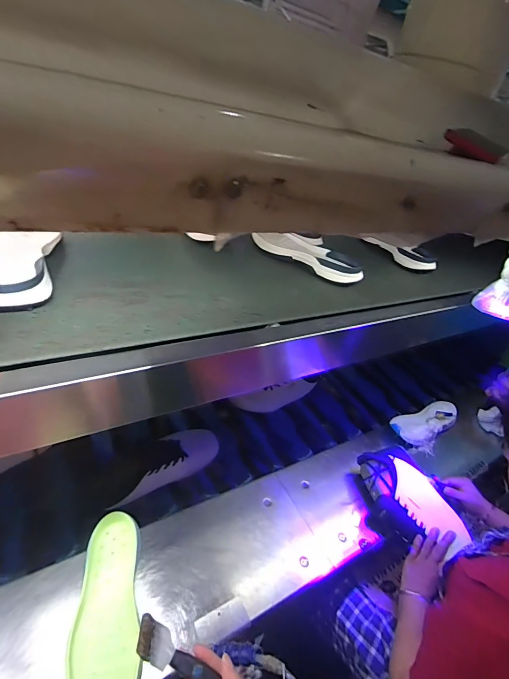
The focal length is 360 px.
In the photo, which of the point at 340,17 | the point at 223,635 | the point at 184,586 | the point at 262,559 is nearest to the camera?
the point at 223,635

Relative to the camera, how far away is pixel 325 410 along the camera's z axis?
1.231m

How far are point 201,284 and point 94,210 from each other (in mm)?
568

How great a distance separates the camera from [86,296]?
2.040ft

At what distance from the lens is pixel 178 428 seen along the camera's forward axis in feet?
3.382

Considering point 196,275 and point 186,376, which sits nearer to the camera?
point 196,275

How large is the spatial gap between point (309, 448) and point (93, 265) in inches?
27.82

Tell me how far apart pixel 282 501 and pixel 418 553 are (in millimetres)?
308

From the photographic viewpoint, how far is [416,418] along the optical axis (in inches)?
42.48

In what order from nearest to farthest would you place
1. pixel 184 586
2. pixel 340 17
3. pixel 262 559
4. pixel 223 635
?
pixel 223 635
pixel 184 586
pixel 262 559
pixel 340 17

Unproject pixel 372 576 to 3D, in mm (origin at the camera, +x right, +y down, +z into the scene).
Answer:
(286, 572, 825)

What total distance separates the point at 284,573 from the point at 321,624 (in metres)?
0.339

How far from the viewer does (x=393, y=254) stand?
3.375 ft

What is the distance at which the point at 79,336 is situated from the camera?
51.5 centimetres

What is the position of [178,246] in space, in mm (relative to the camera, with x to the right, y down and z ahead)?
(-173, -213, 841)

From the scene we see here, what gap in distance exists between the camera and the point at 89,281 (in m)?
0.687

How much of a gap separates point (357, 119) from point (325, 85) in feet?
0.230

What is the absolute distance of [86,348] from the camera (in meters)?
0.484

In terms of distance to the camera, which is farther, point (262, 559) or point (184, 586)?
point (262, 559)

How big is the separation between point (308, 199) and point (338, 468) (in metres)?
0.790

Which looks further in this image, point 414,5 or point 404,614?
point 414,5

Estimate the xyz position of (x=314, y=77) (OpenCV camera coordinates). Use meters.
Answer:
(0.078, -0.335, 0.462)

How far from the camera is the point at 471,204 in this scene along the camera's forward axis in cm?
41.4
